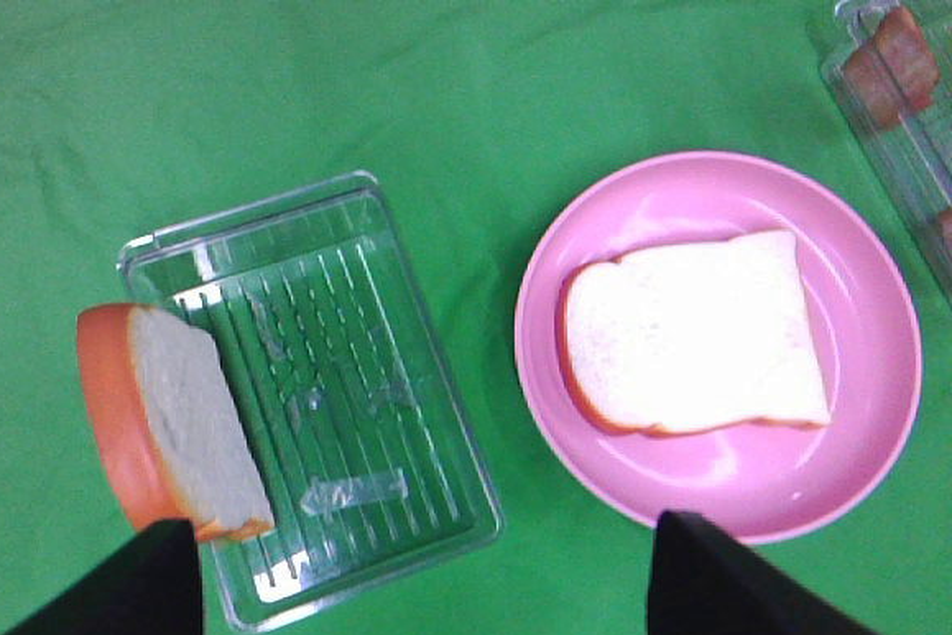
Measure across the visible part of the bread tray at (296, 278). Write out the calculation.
True size ≈ 21.1 cm
Edges: (244, 206), (371, 585)
Size in pixels = √((371 − 244)² + (585 − 206)²) = 400 px
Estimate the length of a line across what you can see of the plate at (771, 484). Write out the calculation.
True size ≈ 20.9 cm
Edges: (516, 309), (920, 378)
Size in pixels = √((920 − 516)² + (378 − 309)²) = 410 px
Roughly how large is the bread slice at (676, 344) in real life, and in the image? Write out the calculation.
True size ≈ 13.1 cm
Edges: (563, 361), (809, 326)
Size in pixels = √((809 − 563)² + (361 − 326)²) = 248 px
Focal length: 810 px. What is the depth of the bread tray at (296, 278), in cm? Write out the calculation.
Distance from the camera = focal length × true size ÷ size in pixels = 810 × 21.1 ÷ 400 = 42.7 cm
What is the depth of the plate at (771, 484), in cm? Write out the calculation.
Distance from the camera = focal length × true size ÷ size in pixels = 810 × 20.9 ÷ 410 = 41.3 cm
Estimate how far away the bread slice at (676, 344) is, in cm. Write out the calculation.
Distance from the camera = focal length × true size ÷ size in pixels = 810 × 13.1 ÷ 248 = 42.8 cm
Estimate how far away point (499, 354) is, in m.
0.44
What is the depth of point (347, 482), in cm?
42.2
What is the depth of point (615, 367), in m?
0.42
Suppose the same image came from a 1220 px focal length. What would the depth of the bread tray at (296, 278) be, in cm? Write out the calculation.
Distance from the camera = focal length × true size ÷ size in pixels = 1220 × 21.1 ÷ 400 = 64.4 cm
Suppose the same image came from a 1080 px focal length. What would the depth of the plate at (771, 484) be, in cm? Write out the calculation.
Distance from the camera = focal length × true size ÷ size in pixels = 1080 × 20.9 ÷ 410 = 55.1 cm
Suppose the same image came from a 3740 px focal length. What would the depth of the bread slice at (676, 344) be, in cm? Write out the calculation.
Distance from the camera = focal length × true size ÷ size in pixels = 3740 × 13.1 ÷ 248 = 197.6 cm
